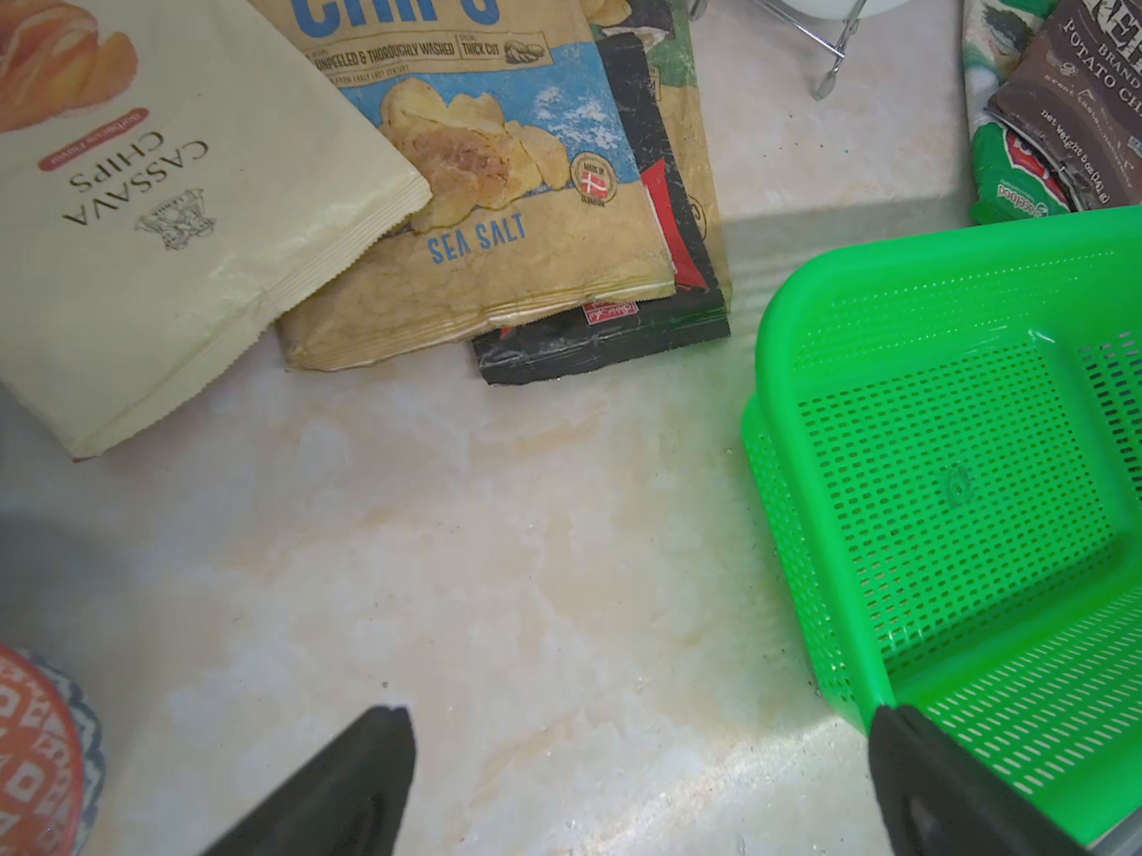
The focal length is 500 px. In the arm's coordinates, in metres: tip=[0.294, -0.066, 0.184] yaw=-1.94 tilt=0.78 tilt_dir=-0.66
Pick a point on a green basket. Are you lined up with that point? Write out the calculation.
Green basket: pixel (1032, 450)
Where the gripper would land if it went straight down: (534, 635)
Error right in the picture ≈ 0.360 m
Error up in the picture ≈ 0.111 m
Picture right, in the arm's axes = (cos(yaw), sin(yaw)) = (cos(-1.94), sin(-1.94)) = (-0.361, -0.933)
Picture up, in the arm's axes = (-sin(yaw), cos(yaw)) = (0.933, -0.361)
Move = error right · picture right + error up · picture up = 0.360 · (-0.361, -0.933) + 0.111 · (0.933, -0.361) = (-0.026, -0.376) m
Goal = tip + move = (0.294, -0.066) + (-0.026, -0.376) = (0.268, -0.442) m
Distance to move = √((-0.026)² + (-0.376)²) = 0.377 m
Lined up (within 0.02 m)? 0.377 ≥ 0.02, so no
